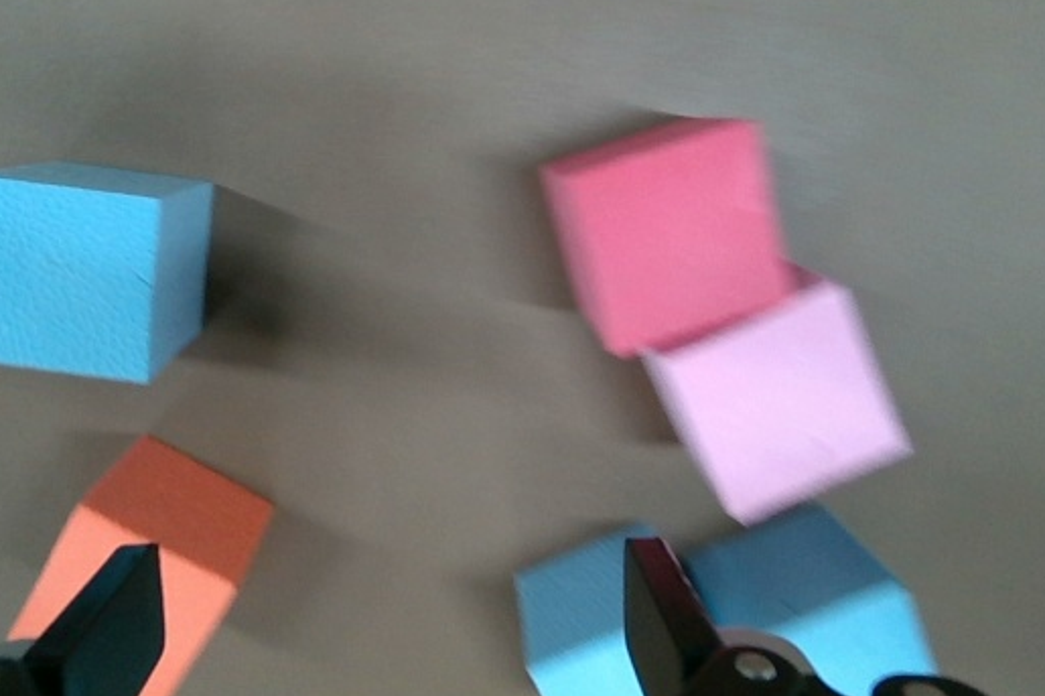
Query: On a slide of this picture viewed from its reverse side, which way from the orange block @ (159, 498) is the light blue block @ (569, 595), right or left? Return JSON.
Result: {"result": "left"}
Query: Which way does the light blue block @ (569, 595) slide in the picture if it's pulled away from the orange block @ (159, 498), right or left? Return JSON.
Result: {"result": "right"}
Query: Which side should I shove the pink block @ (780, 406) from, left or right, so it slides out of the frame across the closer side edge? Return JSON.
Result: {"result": "left"}
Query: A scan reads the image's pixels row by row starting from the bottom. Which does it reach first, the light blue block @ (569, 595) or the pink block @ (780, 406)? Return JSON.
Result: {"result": "the light blue block"}
